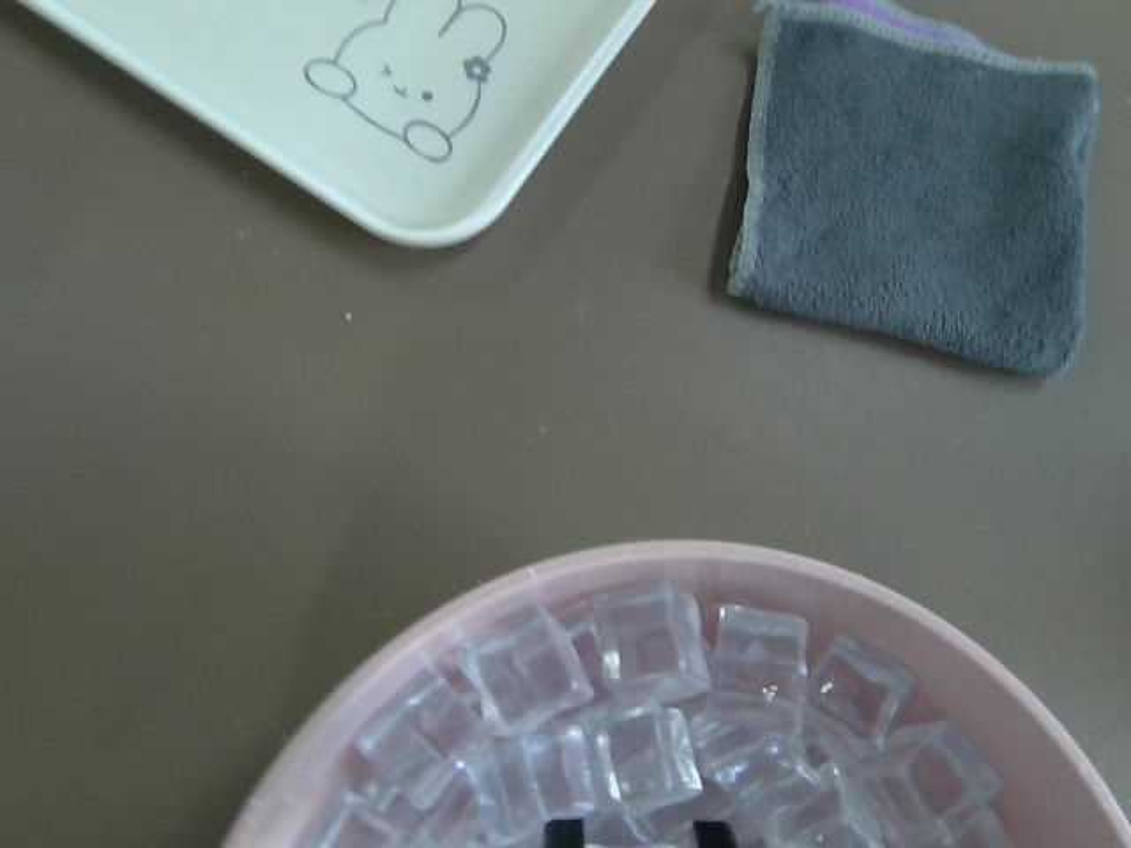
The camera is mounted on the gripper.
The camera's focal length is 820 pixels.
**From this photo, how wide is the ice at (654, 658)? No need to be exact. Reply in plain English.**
The width across the ice at (654, 658) works out to 24 mm.

